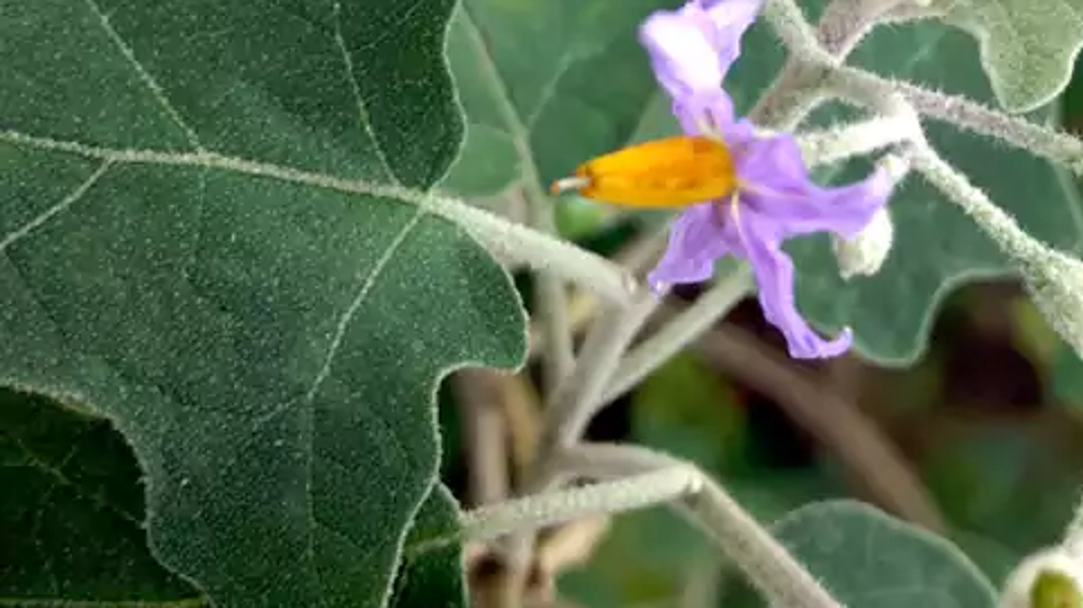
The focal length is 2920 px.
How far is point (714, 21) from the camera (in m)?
0.18
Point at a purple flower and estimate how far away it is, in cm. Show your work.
Location: (728, 170)
Edge pixels: (651, 16), (818, 354)
Apparent size = √((818 − 651)² + (354 − 16)²) = 377 px
Real size ≈ 2.3 cm
Distance = focal length × real size ÷ apparent size = 2920 × 2.3 ÷ 377 = 17.8 cm
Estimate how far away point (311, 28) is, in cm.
18.7
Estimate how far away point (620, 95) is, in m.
0.24
